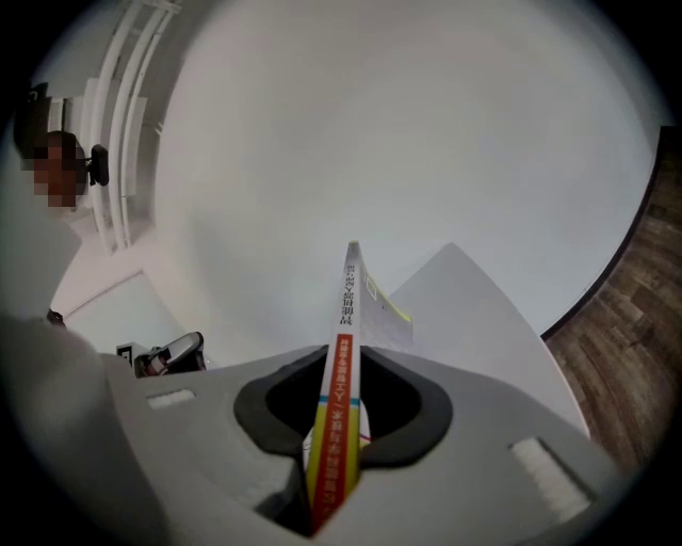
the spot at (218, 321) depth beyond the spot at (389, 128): 55.5 cm
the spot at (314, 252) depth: 58.9 cm
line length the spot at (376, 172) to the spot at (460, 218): 26.6 cm
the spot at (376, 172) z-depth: 39.5 cm
